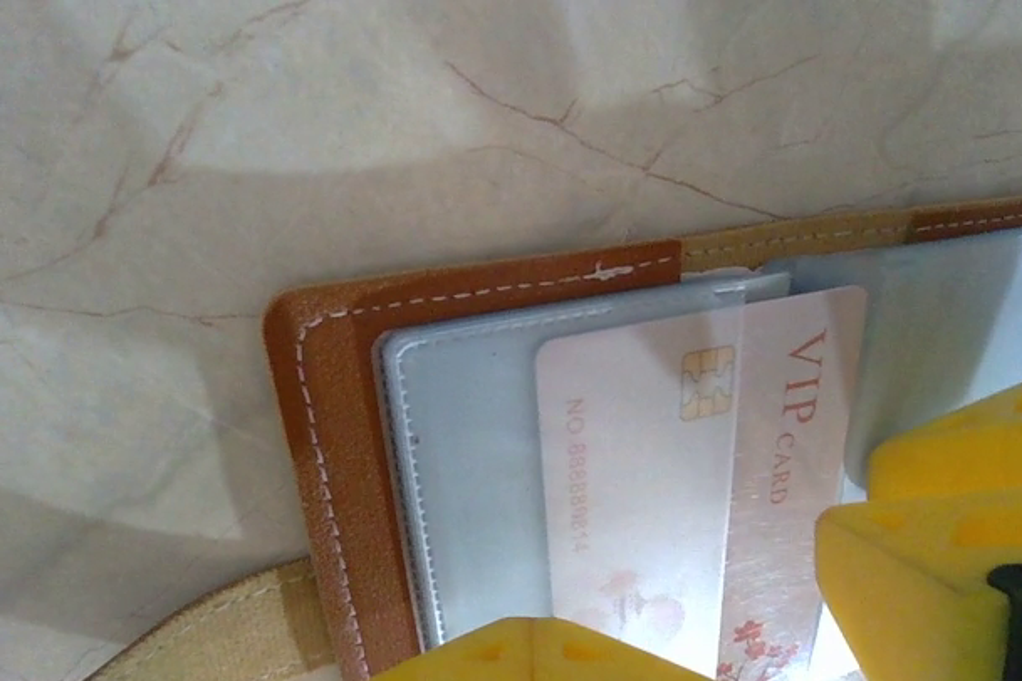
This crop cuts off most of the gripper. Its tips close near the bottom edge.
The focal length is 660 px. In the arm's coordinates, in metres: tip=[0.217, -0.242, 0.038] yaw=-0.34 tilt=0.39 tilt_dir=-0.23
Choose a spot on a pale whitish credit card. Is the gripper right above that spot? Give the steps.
Pale whitish credit card: pixel (635, 398)
Where the gripper would land: (505, 605)
Offset right in the image ≈ 0.021 m
Offset up in the image ≈ 0.032 m
Image right, in the arm's axes = (cos(yaw), sin(yaw)) = (cos(-0.34), sin(-0.34)) = (0.943, -0.333)
Image up, in the arm's axes = (-sin(yaw), cos(yaw)) = (0.333, 0.943)
Move = offset right · image right + offset up · image up = 0.021 · (0.943, -0.333) + 0.032 · (0.333, 0.943) = (0.030, 0.023) m
New position = tip + move = (0.217, -0.242) + (0.030, 0.023) = (0.247, -0.219) m
Length of the move = √(0.030² + 0.023²) = 0.038 m
Lined up (within 0.02 m)? 0.038 ≥ 0.02, so no
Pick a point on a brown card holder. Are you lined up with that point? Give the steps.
Brown card holder: pixel (323, 327)
Where the gripper would land: (505, 605)
Offset right in the image ≈ -0.020 m
Offset up in the image ≈ 0.046 m
Image right, in the arm's axes = (cos(yaw), sin(yaw)) = (cos(-0.34), sin(-0.34)) = (0.943, -0.333)
Image up, in the arm's axes = (-sin(yaw), cos(yaw)) = (0.333, 0.943)
Move = offset right · image right + offset up · image up = -0.020 · (0.943, -0.333) + 0.046 · (0.333, 0.943) = (-0.004, 0.050) m
New position = tip + move = (0.217, -0.242) + (-0.004, 0.050) = (0.213, -0.192) m
Length of the move = √((-0.004)² + 0.050²) = 0.050 m
Lined up (within 0.02 m)? 0.050 ≥ 0.02, so no
